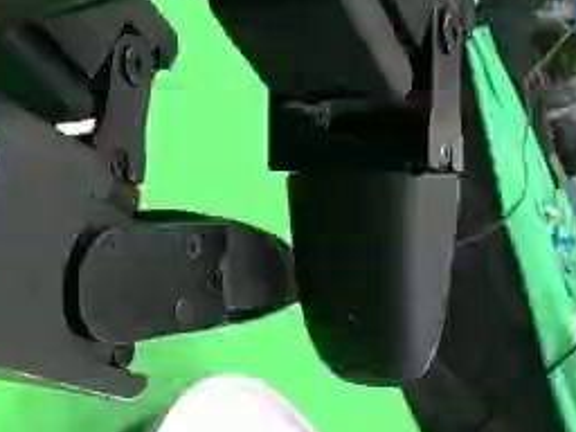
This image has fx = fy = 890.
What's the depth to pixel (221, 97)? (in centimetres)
48.7 cm
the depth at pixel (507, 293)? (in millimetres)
1011 mm
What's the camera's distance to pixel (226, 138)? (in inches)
18.6 in
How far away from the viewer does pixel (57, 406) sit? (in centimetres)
26.8 cm
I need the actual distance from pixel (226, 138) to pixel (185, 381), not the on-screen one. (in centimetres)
16.6 cm
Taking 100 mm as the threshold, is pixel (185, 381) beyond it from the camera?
yes
